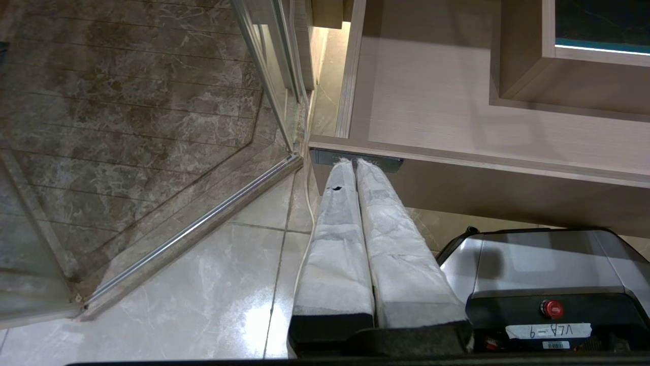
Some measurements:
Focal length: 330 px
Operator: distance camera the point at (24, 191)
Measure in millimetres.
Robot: The point at (24, 191) sits about 743 millimetres away.
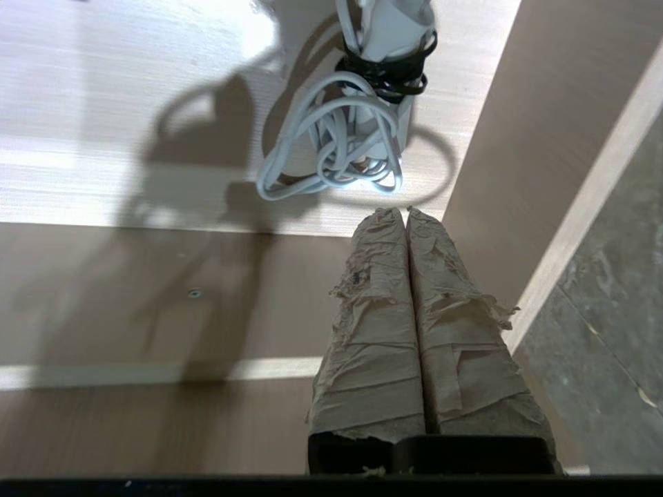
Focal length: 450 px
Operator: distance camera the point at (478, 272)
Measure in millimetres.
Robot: The point at (478, 272) sits about 311 millimetres away.
